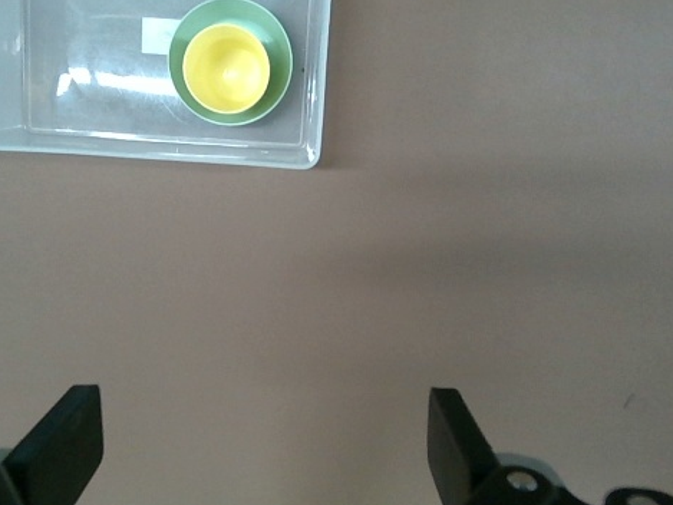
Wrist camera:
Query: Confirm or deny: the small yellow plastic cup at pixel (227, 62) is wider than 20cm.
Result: No.
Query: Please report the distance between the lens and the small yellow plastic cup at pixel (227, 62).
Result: 20.2in.
